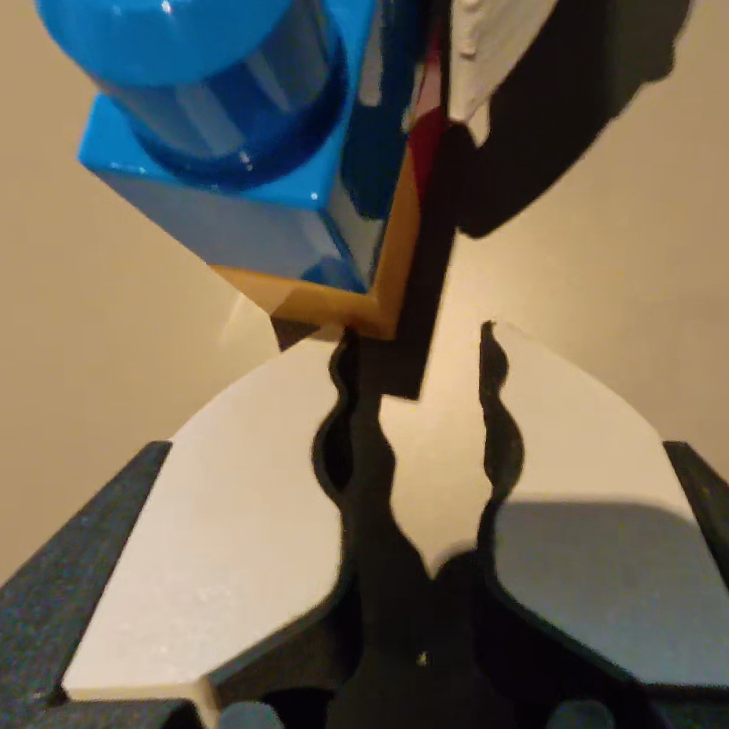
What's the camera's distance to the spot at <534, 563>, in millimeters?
74 millimeters

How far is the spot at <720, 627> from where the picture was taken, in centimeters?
6.5 centimeters

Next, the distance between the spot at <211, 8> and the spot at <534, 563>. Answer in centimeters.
6.6 centimeters

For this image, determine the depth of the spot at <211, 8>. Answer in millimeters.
58 millimeters

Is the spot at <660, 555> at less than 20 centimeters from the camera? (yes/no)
yes

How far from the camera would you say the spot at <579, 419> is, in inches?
3.8 inches

